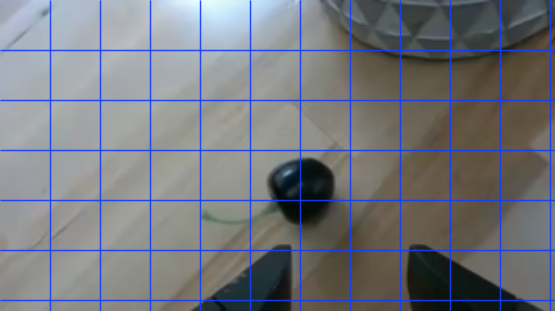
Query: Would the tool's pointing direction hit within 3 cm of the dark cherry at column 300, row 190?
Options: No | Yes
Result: Yes
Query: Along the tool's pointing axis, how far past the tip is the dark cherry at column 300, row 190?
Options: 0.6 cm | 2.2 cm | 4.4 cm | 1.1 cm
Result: 4.4 cm
